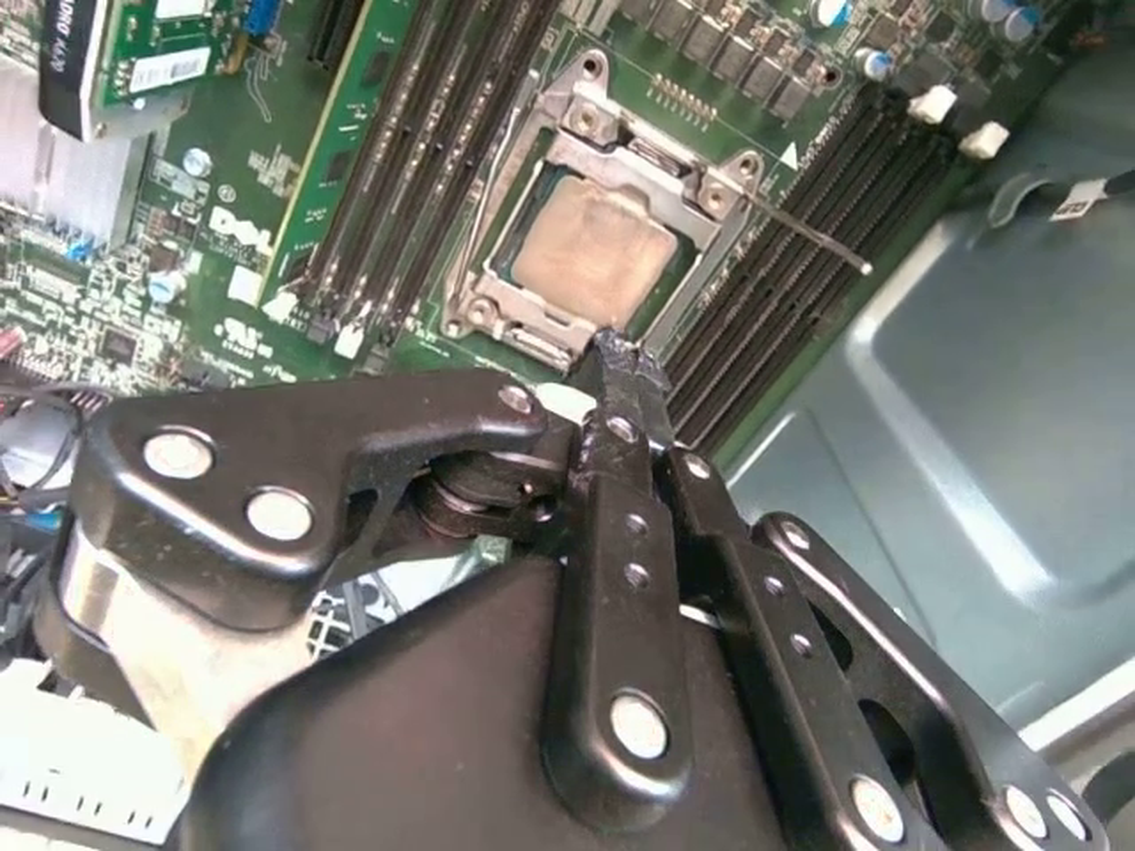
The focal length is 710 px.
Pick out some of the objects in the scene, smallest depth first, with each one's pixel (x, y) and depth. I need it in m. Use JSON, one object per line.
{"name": "green RAM module", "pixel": [350, 107], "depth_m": 0.186}
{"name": "black RAM slot", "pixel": [421, 32], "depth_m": 0.195}
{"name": "black RAM slot", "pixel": [486, 61], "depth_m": 0.198}
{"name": "green expansion card", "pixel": [328, 188], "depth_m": 0.204}
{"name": "black RAM slot", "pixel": [417, 126], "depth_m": 0.207}
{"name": "black RAM slot", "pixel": [859, 126], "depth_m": 0.208}
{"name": "silver heat sink", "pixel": [89, 190], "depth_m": 0.209}
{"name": "metal CPU socket bracket", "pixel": [580, 217], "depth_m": 0.217}
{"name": "black RAM slot", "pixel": [814, 275], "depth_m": 0.233}
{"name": "black RAM slot", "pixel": [752, 284], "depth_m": 0.236}
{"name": "black RAM slot", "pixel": [736, 410], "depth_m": 0.261}

